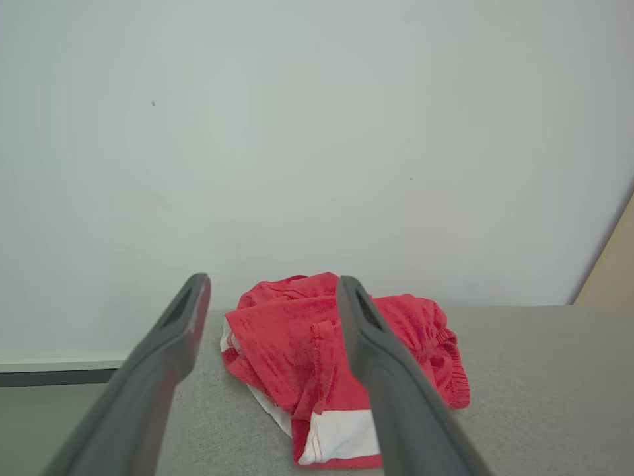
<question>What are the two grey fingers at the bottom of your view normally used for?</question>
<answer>They are normally used for gripping and holding objects.</answer>
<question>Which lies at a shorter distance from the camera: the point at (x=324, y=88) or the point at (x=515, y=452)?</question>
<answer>The point at (x=515, y=452)</answer>
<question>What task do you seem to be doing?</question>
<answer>I seem to be reaching for a piece of red and white fabric, perhaps to pick it up or fold it.</answer>
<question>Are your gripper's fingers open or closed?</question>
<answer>They are open, with a clear gap between their tips.</answer>
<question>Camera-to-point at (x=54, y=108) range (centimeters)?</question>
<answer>46.6 cm</answer>
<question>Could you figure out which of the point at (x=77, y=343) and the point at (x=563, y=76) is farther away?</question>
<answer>The point at (x=563, y=76)</answer>
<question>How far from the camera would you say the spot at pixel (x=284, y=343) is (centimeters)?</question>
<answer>29.5 cm</answer>
